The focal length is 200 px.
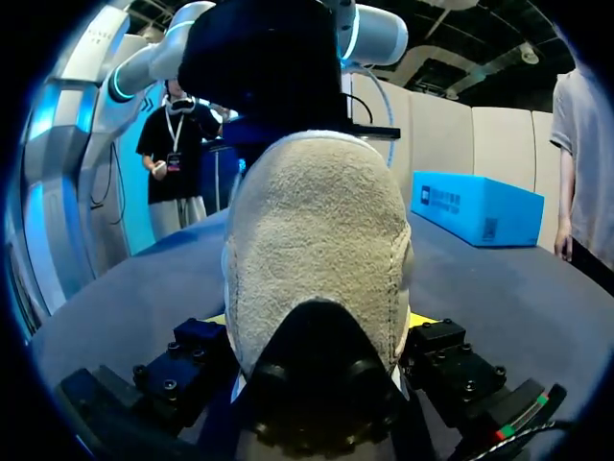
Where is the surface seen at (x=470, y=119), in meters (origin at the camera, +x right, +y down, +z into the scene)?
(1.714, -1.333, 1.535)

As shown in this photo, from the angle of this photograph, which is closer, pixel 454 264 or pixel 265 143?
pixel 265 143

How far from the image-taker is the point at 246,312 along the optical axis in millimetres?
64

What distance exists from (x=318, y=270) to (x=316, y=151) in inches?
1.66

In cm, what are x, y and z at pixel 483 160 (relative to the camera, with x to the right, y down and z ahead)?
(177.7, -82.5, 156.0)

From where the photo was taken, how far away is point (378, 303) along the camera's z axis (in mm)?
63

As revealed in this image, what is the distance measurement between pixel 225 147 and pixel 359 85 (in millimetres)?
1928

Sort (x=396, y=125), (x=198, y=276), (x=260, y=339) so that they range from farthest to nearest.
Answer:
(x=396, y=125) → (x=198, y=276) → (x=260, y=339)

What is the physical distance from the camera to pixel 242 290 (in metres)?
0.066

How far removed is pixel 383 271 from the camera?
6.6 centimetres

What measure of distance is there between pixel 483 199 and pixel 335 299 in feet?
1.307

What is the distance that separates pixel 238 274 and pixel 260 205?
0.026 meters

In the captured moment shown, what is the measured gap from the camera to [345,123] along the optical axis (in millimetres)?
108

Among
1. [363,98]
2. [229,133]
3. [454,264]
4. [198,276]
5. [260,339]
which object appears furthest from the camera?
[363,98]

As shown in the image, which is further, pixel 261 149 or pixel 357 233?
pixel 261 149

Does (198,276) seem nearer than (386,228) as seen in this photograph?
No

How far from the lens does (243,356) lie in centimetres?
6.1

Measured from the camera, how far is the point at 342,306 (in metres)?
0.060

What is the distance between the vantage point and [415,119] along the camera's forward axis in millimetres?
1655

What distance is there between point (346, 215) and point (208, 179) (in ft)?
6.012

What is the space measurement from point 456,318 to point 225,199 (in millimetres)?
2036

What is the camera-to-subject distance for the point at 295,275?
0.063 m

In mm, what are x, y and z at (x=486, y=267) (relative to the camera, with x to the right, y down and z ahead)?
(264, 49, 238)
